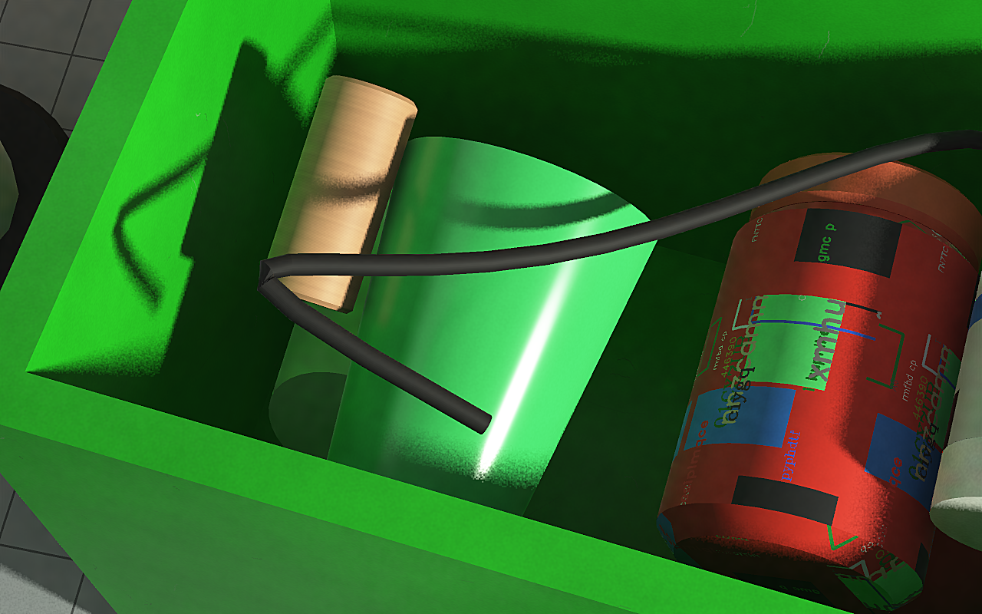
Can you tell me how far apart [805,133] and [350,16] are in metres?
0.146

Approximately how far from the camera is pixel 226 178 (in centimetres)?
48.9

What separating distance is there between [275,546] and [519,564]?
2.63 inches

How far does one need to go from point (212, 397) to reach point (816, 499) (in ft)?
0.671

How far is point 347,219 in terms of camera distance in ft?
1.457

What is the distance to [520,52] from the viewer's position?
1.774 feet

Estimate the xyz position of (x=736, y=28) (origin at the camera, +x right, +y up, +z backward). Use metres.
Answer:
(0.069, 0.079, -0.495)

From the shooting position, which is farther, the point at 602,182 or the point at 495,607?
the point at 602,182

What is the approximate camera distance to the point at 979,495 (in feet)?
1.306

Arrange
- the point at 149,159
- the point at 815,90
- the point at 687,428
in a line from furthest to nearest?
the point at 815,90, the point at 687,428, the point at 149,159

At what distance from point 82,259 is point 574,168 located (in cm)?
23.9

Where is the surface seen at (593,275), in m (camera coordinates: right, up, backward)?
(0.026, 0.008, -0.439)

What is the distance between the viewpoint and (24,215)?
0.602 meters

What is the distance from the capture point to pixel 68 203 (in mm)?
396

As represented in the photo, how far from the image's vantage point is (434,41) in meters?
0.550

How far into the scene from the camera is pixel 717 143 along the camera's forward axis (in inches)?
21.83

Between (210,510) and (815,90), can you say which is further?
(815,90)
